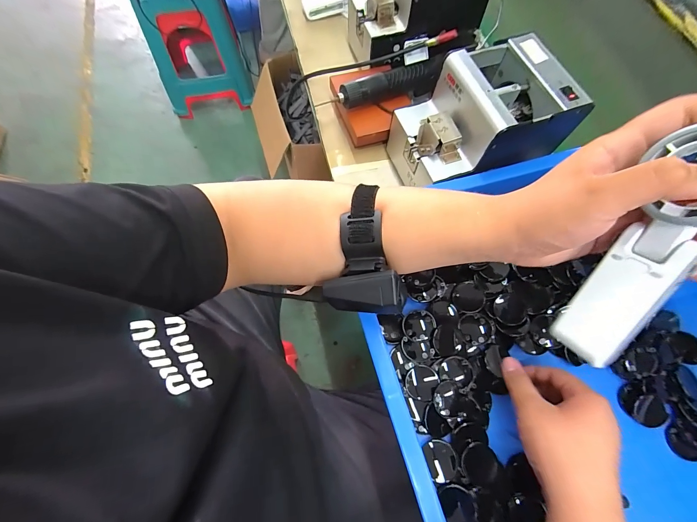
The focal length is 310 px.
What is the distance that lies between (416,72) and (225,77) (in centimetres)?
119.0

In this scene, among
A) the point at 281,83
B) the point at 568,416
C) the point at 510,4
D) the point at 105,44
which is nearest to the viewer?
the point at 568,416

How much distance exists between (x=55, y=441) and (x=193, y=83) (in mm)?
1515

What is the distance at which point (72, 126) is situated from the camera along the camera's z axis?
59.63 inches

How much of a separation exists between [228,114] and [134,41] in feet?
2.38

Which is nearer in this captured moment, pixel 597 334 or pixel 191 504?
pixel 191 504

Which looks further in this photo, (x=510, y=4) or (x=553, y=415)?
(x=510, y=4)

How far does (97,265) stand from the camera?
21.6 centimetres

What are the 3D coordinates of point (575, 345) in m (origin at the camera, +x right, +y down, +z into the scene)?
(0.176, 0.066, 0.242)

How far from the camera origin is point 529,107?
0.39 m

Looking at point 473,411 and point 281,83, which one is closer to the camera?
point 473,411

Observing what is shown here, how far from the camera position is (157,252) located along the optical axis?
25.2cm

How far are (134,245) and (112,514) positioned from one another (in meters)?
0.17

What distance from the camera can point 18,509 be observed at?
135 millimetres

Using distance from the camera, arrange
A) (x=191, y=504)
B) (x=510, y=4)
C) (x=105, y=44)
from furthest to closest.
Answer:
(x=105, y=44) → (x=510, y=4) → (x=191, y=504)

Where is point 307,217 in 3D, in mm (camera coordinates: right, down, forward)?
(-36, -39, 274)

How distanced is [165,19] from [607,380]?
1.56m

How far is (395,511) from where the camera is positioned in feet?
1.33

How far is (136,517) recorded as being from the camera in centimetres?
15.6

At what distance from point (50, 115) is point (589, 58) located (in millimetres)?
2169

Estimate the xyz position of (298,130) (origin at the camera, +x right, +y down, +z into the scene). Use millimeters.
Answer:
(-158, -411, 983)

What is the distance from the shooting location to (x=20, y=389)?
0.15 m

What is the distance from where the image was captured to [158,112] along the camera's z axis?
1473 millimetres
